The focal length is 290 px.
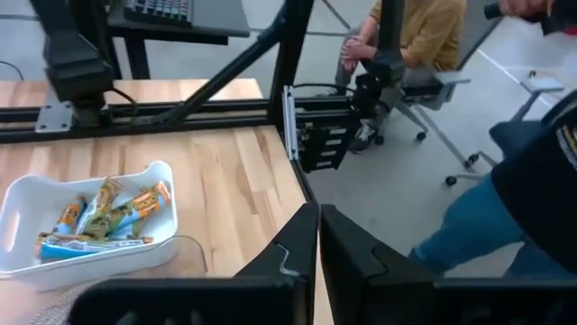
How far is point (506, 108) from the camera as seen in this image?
2719mm

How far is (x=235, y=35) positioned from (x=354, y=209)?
114.6 cm

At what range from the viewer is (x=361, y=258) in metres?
0.07

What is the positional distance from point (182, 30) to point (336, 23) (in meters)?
2.83

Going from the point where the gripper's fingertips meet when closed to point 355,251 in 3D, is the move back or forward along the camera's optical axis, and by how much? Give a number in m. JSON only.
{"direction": "back", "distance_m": 0.041}

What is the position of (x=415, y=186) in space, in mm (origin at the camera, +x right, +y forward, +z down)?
(785, 1840, 133)

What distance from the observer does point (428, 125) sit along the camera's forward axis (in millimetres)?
2305

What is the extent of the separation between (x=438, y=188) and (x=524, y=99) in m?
1.93

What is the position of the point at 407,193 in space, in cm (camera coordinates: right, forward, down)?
(71.8, 178.7, 17.3)

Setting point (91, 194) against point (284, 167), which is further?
point (284, 167)

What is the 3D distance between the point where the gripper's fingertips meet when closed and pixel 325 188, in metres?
1.59

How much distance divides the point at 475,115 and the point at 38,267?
2.96m

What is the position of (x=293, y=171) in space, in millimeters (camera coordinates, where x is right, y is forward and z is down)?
(5, 595, 12)

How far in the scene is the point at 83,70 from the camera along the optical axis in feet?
1.48

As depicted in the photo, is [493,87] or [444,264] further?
[493,87]

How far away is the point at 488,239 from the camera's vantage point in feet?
2.68

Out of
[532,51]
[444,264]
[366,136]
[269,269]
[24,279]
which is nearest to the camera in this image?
[269,269]

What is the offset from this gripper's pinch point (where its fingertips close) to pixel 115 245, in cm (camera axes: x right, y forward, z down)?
(-24.4, 27.8, 8.8)

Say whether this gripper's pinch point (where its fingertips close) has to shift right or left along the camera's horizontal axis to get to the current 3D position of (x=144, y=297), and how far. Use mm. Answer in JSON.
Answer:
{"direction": "left", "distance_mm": 28}

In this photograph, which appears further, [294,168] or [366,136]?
[366,136]

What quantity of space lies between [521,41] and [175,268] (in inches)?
178.87

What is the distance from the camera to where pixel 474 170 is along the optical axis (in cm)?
202.8

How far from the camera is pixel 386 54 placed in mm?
659

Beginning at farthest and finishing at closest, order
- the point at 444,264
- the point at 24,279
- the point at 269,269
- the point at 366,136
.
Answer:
the point at 366,136
the point at 444,264
the point at 24,279
the point at 269,269

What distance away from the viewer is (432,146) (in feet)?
7.02

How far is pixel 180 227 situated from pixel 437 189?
5.894 feet

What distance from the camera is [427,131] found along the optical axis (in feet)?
7.38
